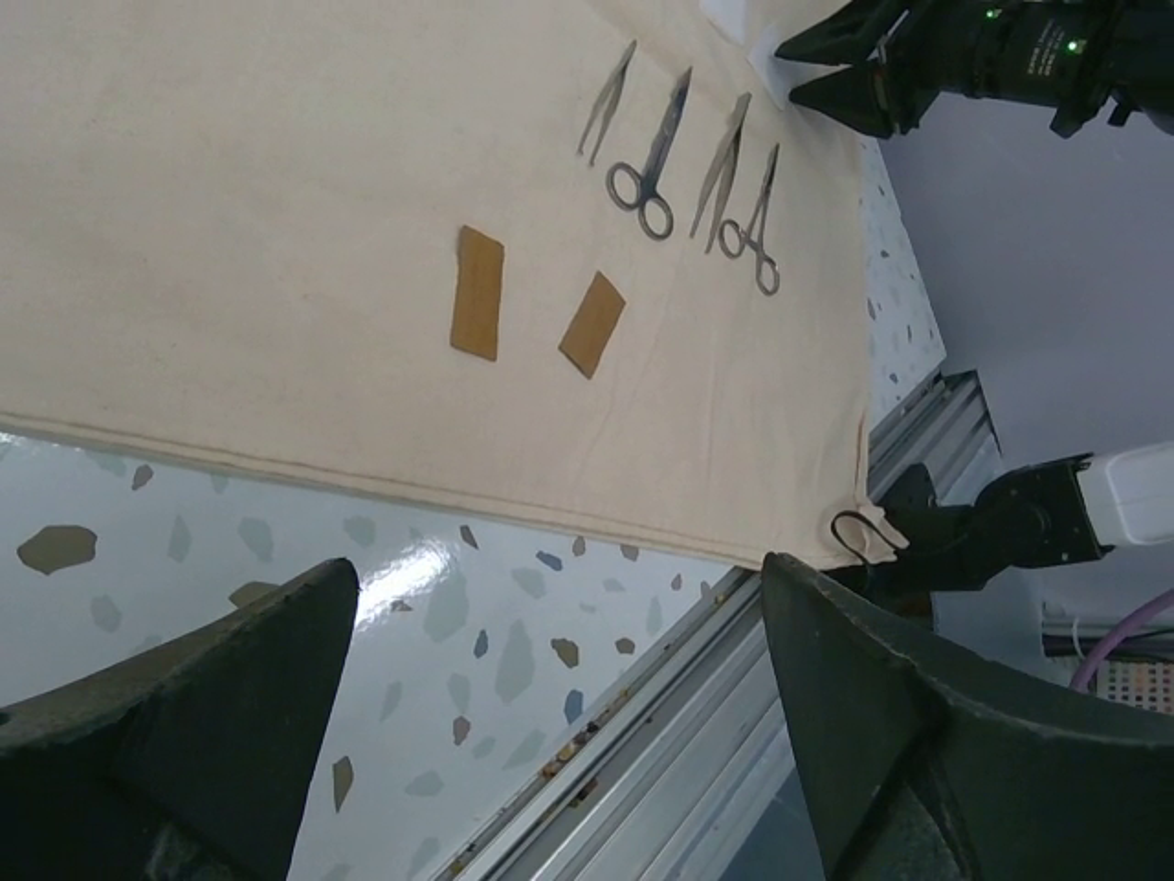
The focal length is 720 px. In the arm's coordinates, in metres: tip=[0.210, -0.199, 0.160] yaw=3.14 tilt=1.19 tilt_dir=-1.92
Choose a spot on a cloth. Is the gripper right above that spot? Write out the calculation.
Cloth: at (243, 182)
Where the gripper would land: (302, 582)
Gap right in the image ≈ -0.037 m
Gap up in the image ≈ 0.145 m
Image right, in the arm's axes = (cos(yaw), sin(yaw)) = (cos(3.14), sin(3.14)) = (-1.000, 0.002)
Image up, in the arm's axes = (-sin(yaw), cos(yaw)) = (-0.002, -1.000)
Move = gap right × image right + gap up × image up = -0.037 × (-1.000, 0.002) + 0.145 × (-0.002, -1.000) = (0.037, -0.145) m
Target = tip + move = (0.210, -0.199) + (0.037, -0.145) = (0.247, -0.344) m
Distance to move = √(0.037² + (-0.145)²) = 0.150 m
Lined up (within 0.02 m)? 0.150 ≥ 0.02, so no
